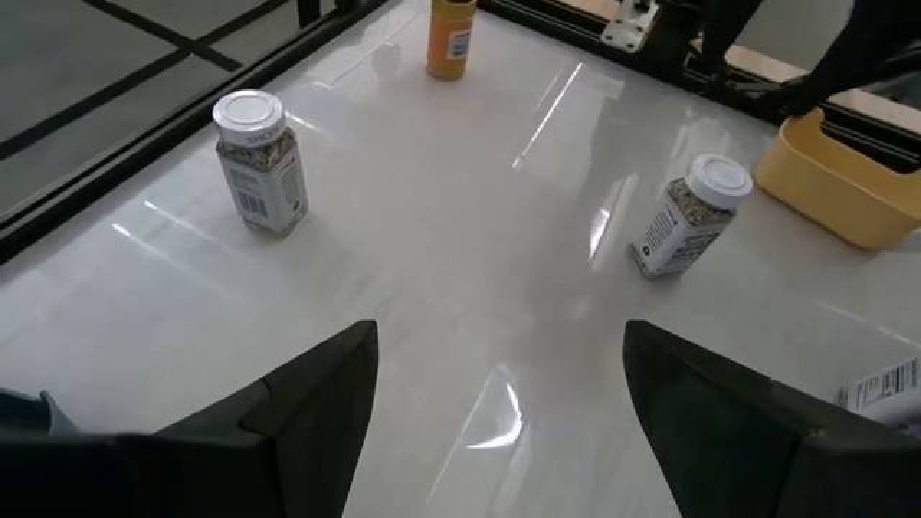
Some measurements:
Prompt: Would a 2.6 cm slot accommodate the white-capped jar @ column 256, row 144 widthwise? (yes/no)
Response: No

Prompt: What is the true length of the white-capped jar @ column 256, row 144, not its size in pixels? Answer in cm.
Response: 11.3 cm

